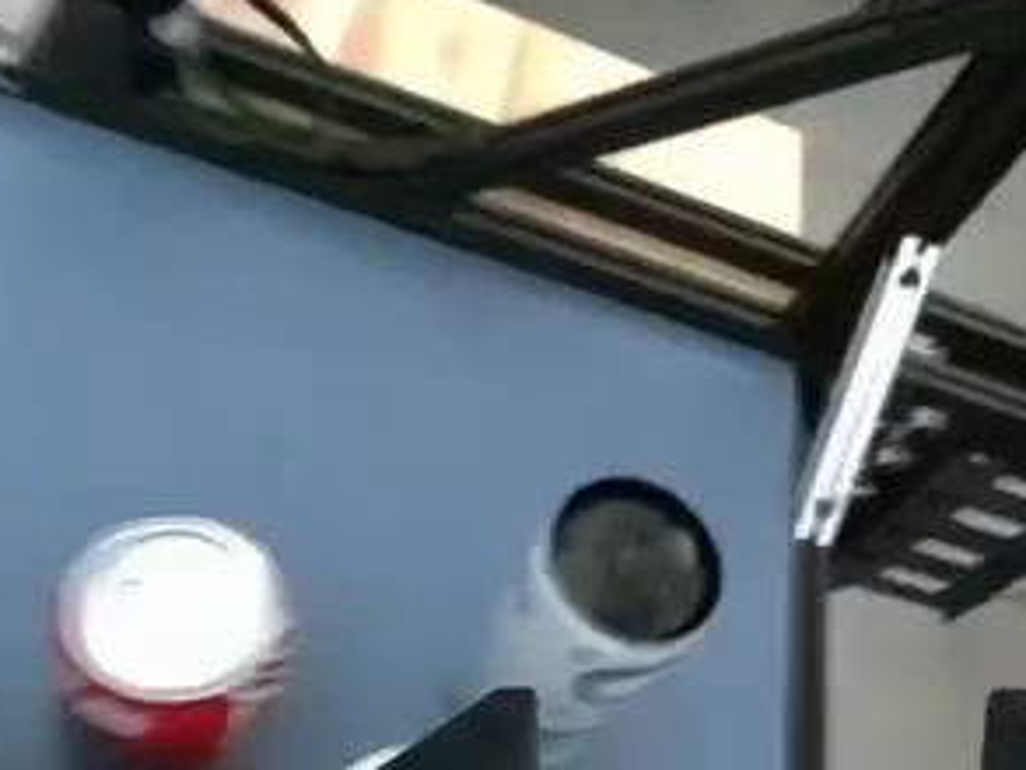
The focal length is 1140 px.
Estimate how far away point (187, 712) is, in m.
0.30
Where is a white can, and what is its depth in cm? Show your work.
Position in the image: (604, 614)
Endpoints: (530, 559), (677, 660)
Apparent size = √((677 - 530)² + (660 - 559)²) = 178 px
True size ≈ 5.2 cm
Depth = focal length × true size / apparent size = 1140 × 5.2 / 178 = 33.3 cm
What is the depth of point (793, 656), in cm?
54.0
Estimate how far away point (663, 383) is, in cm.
58.6
